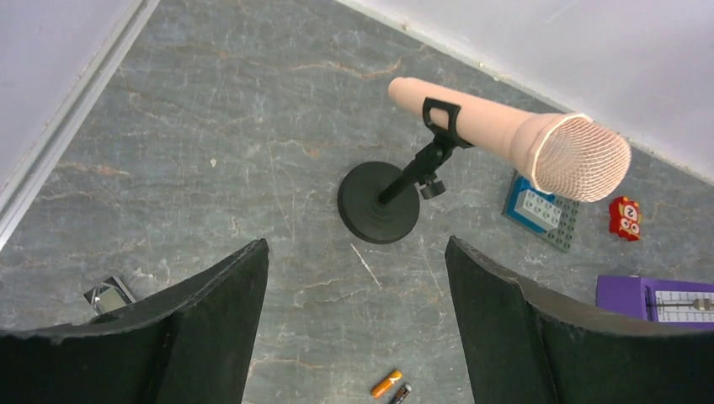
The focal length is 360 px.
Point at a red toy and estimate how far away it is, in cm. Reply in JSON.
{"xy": [626, 216], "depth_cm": 62.0}
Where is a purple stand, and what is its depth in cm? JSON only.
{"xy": [626, 294], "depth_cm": 53.9}
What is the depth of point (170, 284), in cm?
39.8
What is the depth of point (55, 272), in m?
0.369
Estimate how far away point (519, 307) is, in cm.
8.3
